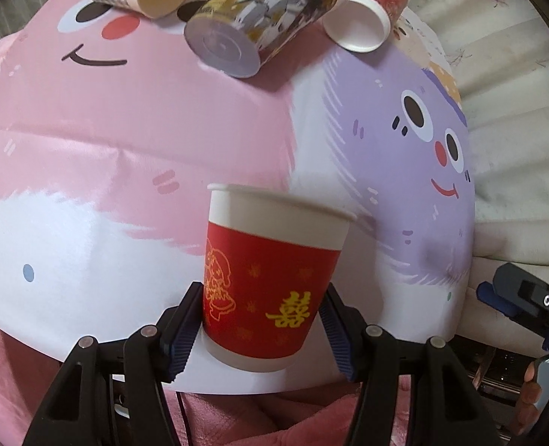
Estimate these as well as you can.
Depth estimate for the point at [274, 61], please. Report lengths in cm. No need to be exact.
15 centimeters
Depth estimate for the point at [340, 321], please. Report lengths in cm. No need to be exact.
9 centimeters
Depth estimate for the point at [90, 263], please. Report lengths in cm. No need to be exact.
11 centimeters
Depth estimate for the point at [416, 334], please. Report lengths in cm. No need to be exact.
21 centimeters
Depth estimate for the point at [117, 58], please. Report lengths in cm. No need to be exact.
11 centimeters
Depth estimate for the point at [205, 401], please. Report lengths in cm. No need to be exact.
13 centimeters
